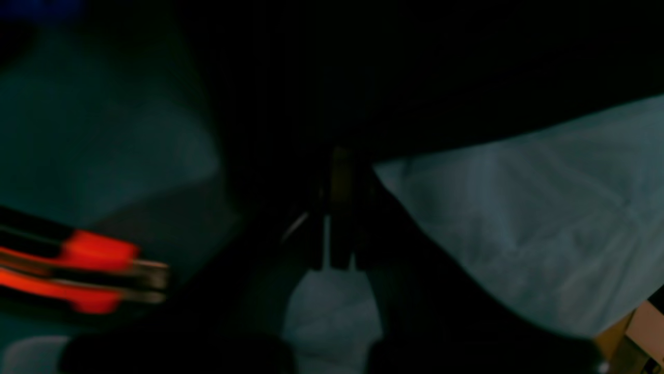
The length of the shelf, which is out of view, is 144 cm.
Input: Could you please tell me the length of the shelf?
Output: The shelf is 144 cm long.
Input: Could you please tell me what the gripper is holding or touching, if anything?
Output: Seemingly dark material, though it's hard to tell
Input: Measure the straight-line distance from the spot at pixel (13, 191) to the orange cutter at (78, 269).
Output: 0.035 m
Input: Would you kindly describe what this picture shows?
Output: A dim, blurry close-up shows dark gripper fingers over a pale grey-blue, cloth-like surface, with dark material above and an orange and black tool at the left.
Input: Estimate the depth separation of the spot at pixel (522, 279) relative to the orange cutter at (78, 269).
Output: 0.108 m
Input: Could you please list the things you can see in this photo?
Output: Orange and black tool, pale grey-blue cloth-like material, dark material, gripper
